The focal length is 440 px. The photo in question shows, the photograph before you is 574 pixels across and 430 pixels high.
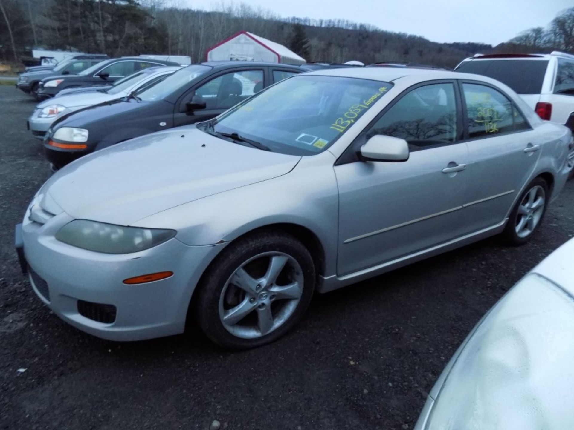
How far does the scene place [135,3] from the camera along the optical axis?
44875mm

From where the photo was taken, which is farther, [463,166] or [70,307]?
[463,166]

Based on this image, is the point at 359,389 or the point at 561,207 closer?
the point at 359,389

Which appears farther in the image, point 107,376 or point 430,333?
point 430,333

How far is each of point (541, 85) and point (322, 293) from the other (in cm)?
504

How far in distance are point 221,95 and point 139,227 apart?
3.75m

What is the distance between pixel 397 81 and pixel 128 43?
48674 millimetres

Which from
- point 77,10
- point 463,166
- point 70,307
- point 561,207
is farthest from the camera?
point 77,10

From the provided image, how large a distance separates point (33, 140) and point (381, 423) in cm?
832

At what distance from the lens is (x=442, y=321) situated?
9.34 feet

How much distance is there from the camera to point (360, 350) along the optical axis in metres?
2.51

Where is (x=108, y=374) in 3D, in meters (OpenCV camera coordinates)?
(-0.91, 0.82, 2.24)

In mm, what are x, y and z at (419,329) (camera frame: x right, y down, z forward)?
(830, 719, 2744)

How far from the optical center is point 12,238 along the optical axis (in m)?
3.77

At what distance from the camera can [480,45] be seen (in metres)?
43.5

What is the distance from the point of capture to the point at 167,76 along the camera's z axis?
6094 mm

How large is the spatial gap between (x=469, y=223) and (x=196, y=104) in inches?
128

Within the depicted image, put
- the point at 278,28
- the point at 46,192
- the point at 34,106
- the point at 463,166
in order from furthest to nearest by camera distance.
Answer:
the point at 278,28 > the point at 34,106 > the point at 463,166 > the point at 46,192

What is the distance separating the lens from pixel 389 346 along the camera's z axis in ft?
8.40

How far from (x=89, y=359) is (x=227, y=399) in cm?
80

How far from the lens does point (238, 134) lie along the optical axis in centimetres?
300

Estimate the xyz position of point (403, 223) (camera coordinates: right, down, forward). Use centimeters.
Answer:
(75, 5, 283)

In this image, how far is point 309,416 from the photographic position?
2.04 m
